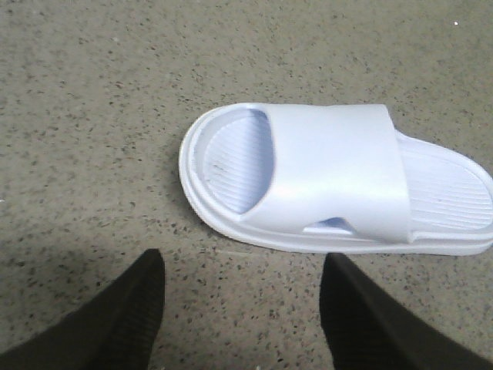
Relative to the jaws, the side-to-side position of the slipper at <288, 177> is 0.024 metres right.
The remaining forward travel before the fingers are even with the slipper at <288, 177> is 0.095 metres.
